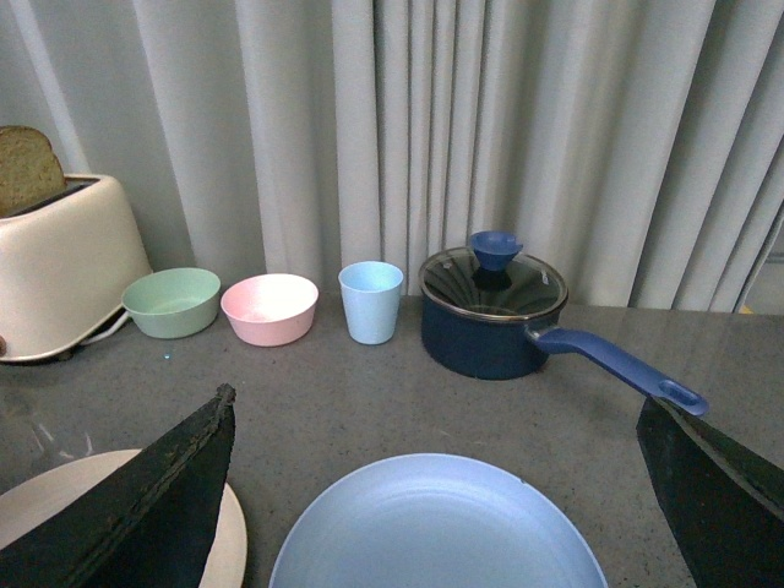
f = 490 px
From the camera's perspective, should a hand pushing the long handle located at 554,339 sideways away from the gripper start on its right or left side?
Left.
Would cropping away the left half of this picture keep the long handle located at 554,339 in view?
Yes.
